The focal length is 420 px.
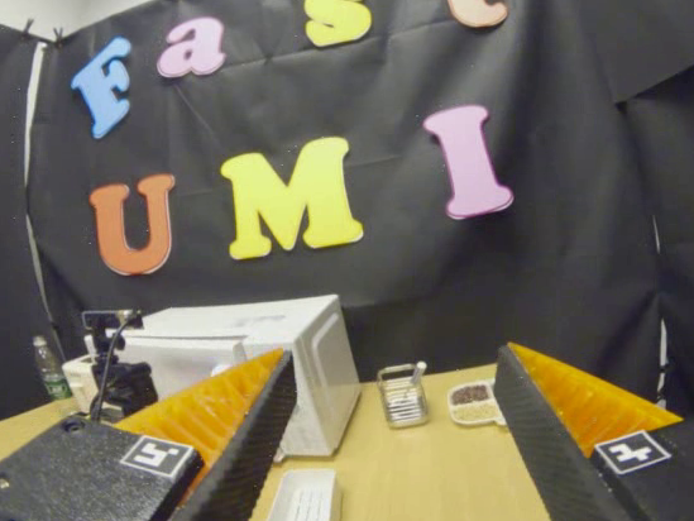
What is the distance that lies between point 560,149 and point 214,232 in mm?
908

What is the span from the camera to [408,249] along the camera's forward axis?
93.6 cm

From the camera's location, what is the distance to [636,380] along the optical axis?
817mm

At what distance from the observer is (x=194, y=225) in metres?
1.038

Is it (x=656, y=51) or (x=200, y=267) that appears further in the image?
(x=200, y=267)

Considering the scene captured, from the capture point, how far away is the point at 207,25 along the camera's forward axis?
1006 millimetres

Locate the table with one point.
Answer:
[425, 514]

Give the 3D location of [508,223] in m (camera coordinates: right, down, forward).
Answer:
(0.374, -0.089, 0.886)

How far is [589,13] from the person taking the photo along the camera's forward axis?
72.9cm

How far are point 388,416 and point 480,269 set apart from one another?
0.443 metres

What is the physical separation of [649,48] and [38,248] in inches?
69.46

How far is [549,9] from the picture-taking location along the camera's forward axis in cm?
79.5

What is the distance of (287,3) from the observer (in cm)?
96.4

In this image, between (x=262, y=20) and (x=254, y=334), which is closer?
(x=254, y=334)

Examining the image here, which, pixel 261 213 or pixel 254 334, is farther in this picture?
pixel 261 213

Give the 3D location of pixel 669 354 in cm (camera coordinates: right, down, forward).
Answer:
(78.9, 31.8, 76.4)

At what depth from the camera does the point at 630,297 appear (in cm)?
80.9

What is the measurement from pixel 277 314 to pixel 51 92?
116.9cm
